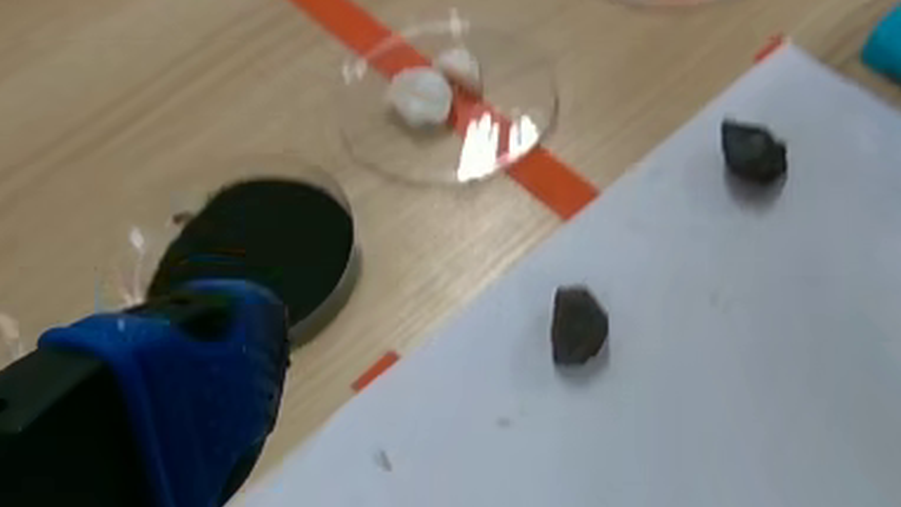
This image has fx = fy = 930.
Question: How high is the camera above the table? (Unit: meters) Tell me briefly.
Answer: It's 0.291 meters up.

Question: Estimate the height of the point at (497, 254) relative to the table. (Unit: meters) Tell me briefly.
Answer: Its height is 0.000 meters.

